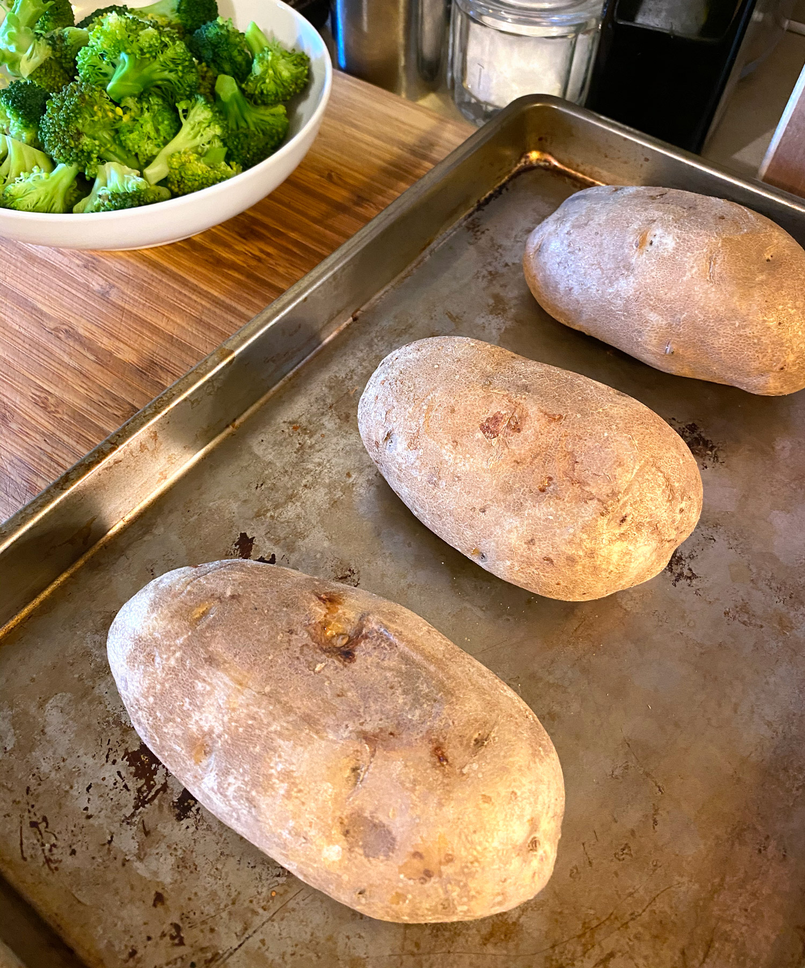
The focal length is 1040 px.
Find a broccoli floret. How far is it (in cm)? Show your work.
Location: (137, 59)
Endpoints: (83, 48), (198, 73)
Size in pixels = √((198 - 83)² + (73 - 48)²) = 118 px
Actual size ≈ 4.5 cm
Distance from the camera = focal length × actual size / size in pixels = 1040 × 4.5 / 118 = 39.7 cm
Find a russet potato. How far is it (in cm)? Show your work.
Location: (344, 739)
Endpoints: (123, 607), (549, 870)
Size in pixels = √((549 - 123)² + (870 - 607)²) = 501 px
Actual size ≈ 13.9 cm
Distance from the camera = focal length × actual size / size in pixels = 1040 × 13.9 / 501 = 28.9 cm
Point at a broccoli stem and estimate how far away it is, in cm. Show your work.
Location: (184, 139)
Endpoints: (147, 181), (209, 107)
Size in pixels = √((209 - 147)² + (181 - 107)²) = 97 px
Actual size ≈ 3.9 cm
Distance from the camera = focal length × actual size / size in pixels = 1040 × 3.9 / 97 = 41.8 cm
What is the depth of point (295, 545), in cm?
35.6
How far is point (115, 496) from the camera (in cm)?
35.1
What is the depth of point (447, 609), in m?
0.34
